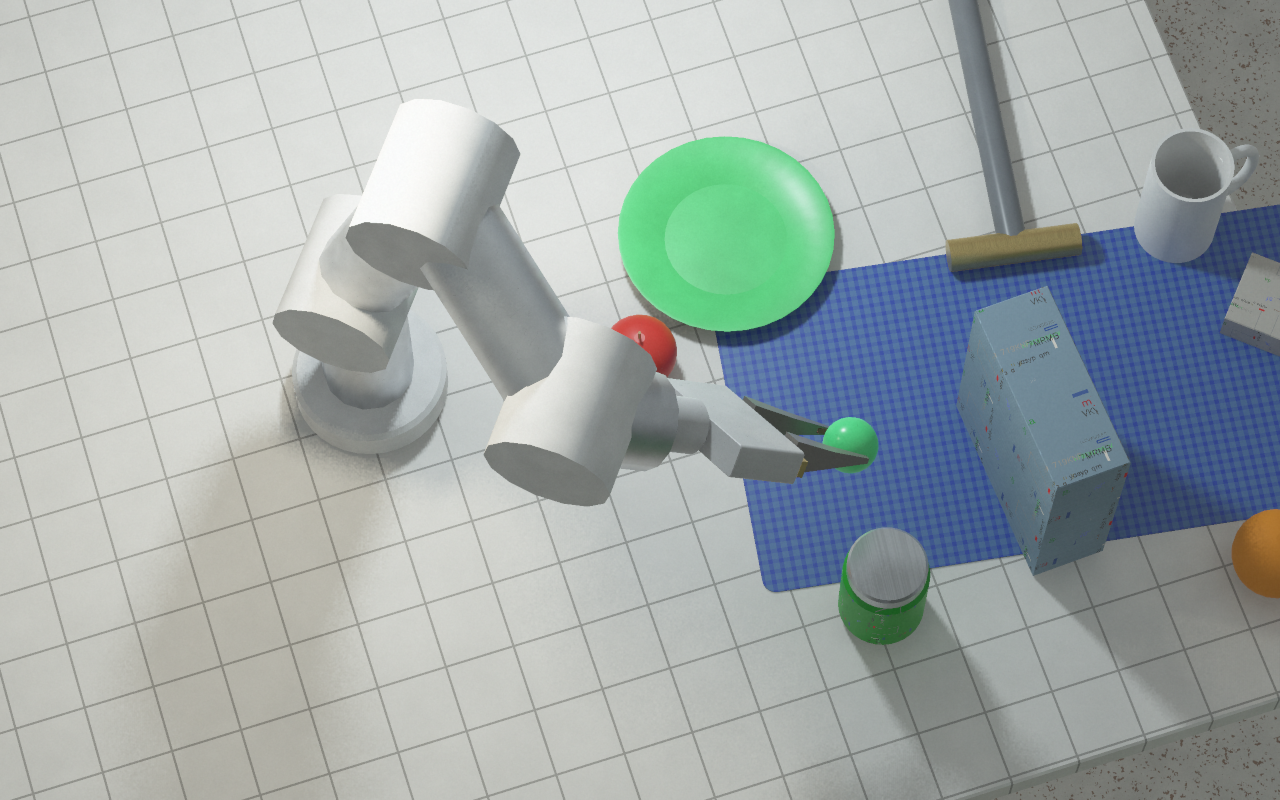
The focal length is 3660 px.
Operator: I'd like to know the distance between the hammer located at [997, 167] and the jar located at [884, 586].
Robot: about 42cm
Operator: In this picture, how far from the camera is the ball located at [853, 440]?
Robot: about 277cm
Operator: Roughly how far is the plate located at [726, 233] from the ball located at [853, 440] in the actual scene?
Robot: about 35cm
